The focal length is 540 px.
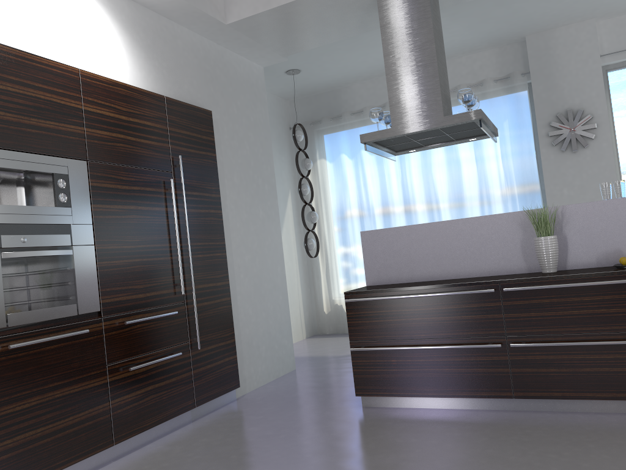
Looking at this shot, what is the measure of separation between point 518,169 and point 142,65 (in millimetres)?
4615

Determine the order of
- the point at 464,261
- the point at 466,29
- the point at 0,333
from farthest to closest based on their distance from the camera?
the point at 466,29, the point at 464,261, the point at 0,333

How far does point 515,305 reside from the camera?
136 inches

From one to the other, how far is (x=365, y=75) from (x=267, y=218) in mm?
2958

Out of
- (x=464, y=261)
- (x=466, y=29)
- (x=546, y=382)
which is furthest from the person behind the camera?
(x=466, y=29)

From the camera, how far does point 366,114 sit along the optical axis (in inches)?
295

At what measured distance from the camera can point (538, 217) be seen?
3727 millimetres

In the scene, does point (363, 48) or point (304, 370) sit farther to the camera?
point (363, 48)

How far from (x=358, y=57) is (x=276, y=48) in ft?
5.46

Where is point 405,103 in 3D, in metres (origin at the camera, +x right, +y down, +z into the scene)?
(0.74, -1.05, 4.32)

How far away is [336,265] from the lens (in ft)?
25.5

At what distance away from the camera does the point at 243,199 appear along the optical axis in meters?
5.13

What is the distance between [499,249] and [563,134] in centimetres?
310

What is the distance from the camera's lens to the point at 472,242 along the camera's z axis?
404 centimetres

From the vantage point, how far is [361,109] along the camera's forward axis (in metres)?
7.56

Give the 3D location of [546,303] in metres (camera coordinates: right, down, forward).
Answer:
(1.46, 0.43, 3.38)

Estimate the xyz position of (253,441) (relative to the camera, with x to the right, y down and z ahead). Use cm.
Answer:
(-38, 132, 348)

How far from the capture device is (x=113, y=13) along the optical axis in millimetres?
3895

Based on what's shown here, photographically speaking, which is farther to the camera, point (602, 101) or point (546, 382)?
point (602, 101)

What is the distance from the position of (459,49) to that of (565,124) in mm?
1574

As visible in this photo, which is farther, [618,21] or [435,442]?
[618,21]

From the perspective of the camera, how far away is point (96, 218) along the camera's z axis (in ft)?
11.4

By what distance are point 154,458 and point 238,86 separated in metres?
3.42
